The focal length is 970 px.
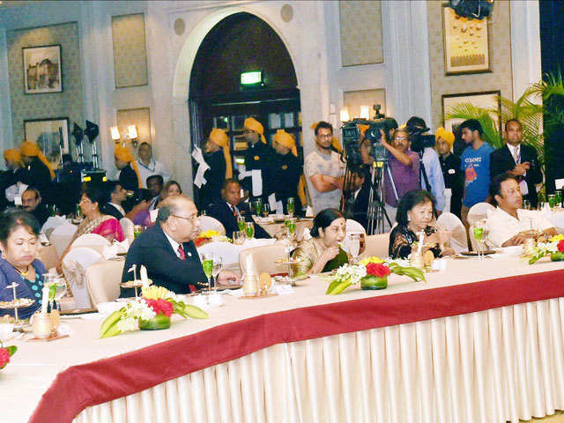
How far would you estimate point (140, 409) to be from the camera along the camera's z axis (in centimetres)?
341

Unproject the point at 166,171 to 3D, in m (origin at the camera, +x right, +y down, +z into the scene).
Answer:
(-1.65, -0.57, 13.80)

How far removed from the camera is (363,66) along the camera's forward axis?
12.2m

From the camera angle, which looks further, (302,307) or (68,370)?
(302,307)

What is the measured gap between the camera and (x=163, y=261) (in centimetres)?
475

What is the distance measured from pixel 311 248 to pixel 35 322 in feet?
6.80

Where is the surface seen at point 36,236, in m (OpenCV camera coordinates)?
(-1.15, 0.12, 4.55)

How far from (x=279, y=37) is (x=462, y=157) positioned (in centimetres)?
447

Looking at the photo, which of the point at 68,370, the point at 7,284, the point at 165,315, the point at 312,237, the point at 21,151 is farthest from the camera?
the point at 21,151

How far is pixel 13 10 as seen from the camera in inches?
596

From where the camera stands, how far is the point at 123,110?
14344 mm

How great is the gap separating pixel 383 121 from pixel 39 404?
22.1 ft

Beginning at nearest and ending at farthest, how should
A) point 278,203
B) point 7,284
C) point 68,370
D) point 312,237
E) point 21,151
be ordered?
1. point 68,370
2. point 7,284
3. point 312,237
4. point 278,203
5. point 21,151

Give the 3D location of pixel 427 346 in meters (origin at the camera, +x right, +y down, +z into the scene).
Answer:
(0.65, 0.61, 4.33)

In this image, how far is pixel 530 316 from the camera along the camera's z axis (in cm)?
461

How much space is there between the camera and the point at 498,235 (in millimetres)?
6203

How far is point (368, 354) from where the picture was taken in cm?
420

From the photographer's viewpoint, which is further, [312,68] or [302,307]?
[312,68]

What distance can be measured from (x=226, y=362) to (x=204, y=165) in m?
8.65

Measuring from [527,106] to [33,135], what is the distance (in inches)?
315

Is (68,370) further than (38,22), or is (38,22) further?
(38,22)

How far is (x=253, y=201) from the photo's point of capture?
1254 centimetres

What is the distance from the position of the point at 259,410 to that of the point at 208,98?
1070 cm
